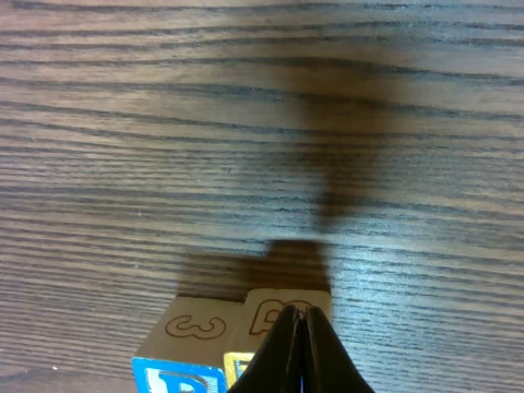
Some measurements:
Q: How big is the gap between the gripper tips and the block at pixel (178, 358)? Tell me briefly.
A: 42 millimetres from the fingertips.
